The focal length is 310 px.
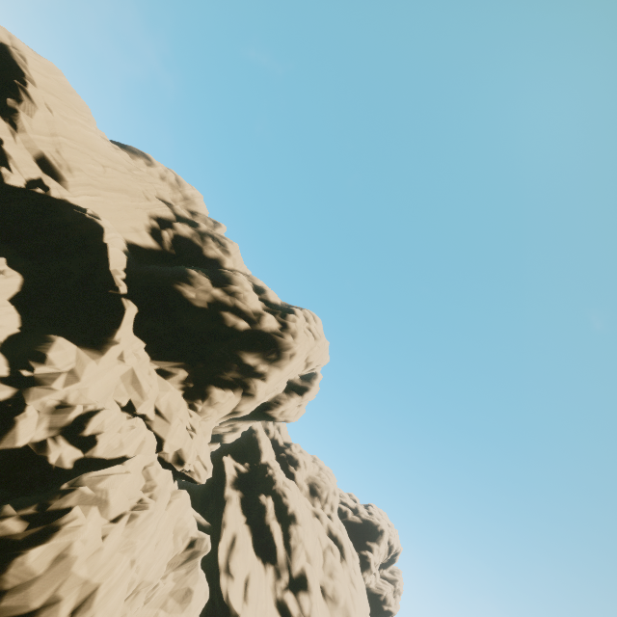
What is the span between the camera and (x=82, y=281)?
60.2 feet

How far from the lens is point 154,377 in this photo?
19.0 m

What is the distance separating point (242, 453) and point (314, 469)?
14077mm

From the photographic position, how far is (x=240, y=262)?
111ft

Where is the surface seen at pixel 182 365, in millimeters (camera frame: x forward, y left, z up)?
(20984, 8558, -3902)

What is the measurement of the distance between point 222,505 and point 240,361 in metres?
20.5

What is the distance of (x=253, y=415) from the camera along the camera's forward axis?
1184 inches

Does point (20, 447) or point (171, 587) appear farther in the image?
point (171, 587)

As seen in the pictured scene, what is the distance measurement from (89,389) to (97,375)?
3.52 ft

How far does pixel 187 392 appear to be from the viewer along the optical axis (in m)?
20.6

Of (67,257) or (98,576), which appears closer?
(98,576)

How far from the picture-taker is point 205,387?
21.5 metres

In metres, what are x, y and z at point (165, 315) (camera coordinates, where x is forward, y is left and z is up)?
(20.86, 9.68, -0.49)

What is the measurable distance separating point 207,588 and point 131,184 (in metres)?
31.9

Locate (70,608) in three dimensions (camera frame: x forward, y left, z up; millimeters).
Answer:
(11312, 8714, -11012)

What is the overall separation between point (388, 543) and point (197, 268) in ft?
221

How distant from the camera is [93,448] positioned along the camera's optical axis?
527 inches

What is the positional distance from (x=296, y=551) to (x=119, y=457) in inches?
1063

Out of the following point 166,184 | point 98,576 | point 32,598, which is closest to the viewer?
point 32,598

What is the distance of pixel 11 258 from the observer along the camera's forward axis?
16453 mm

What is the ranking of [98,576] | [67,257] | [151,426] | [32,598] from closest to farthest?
[32,598] < [98,576] < [151,426] < [67,257]

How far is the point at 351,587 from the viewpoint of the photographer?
34781 millimetres

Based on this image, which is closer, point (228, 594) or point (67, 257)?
point (67, 257)
